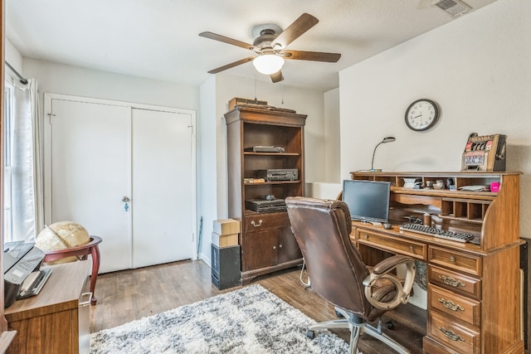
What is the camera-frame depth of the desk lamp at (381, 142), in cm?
271.3
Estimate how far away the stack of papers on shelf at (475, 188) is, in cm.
189.3
